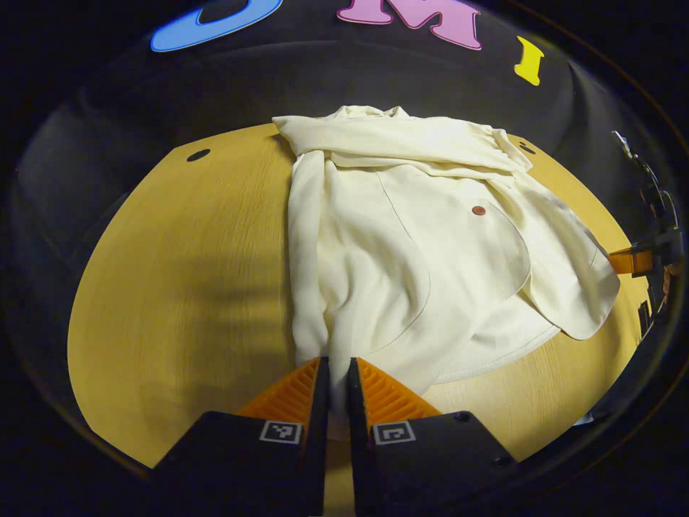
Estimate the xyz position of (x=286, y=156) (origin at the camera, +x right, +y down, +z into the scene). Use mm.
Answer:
(-91, -182, 320)

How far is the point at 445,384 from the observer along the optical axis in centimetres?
13.0

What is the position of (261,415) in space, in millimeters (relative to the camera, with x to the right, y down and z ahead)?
(-35, 76, 72)

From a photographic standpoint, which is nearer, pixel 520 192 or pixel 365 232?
pixel 365 232

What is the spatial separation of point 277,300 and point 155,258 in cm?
17.7

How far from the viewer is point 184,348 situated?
0.146 meters

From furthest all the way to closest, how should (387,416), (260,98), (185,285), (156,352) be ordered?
1. (260,98)
2. (185,285)
3. (156,352)
4. (387,416)

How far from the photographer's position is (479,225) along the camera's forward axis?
19.5cm

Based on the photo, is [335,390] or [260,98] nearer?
[335,390]

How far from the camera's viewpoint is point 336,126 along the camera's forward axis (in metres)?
0.253

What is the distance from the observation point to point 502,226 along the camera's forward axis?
0.607 ft

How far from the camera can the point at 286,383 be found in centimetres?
10.1

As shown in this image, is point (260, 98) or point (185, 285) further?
point (260, 98)

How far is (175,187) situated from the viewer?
29.7cm

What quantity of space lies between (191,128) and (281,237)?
52.3cm

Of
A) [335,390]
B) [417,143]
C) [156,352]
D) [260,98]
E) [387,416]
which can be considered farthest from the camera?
[260,98]

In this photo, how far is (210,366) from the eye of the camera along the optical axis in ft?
0.456

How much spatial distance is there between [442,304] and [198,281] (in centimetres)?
21.4

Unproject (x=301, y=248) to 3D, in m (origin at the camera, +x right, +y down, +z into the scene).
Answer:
(-0.035, -0.010, 0.185)

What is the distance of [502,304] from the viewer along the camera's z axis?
15.6 cm

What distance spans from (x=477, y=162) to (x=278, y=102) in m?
0.457

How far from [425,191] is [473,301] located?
143 millimetres

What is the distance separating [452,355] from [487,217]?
0.155 m
